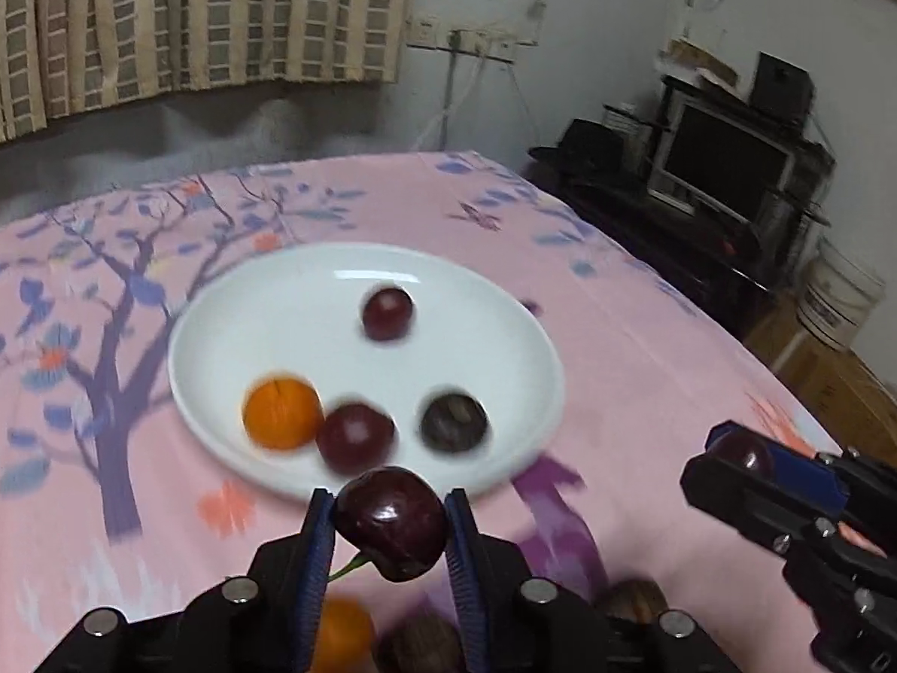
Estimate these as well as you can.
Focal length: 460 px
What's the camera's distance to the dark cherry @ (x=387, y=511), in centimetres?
11 centimetres

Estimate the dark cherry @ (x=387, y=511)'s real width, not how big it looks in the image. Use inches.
1 inch

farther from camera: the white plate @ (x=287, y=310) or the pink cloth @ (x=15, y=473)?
The white plate

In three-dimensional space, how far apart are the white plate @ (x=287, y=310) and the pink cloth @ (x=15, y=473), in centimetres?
23 centimetres

